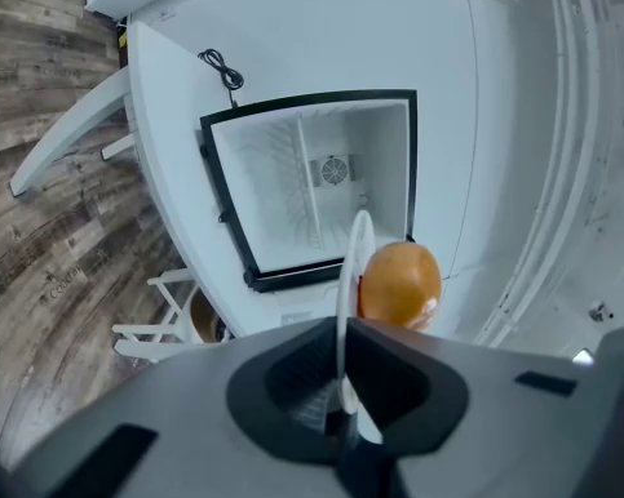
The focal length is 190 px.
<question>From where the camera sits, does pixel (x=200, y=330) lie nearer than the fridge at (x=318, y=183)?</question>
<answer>No</answer>
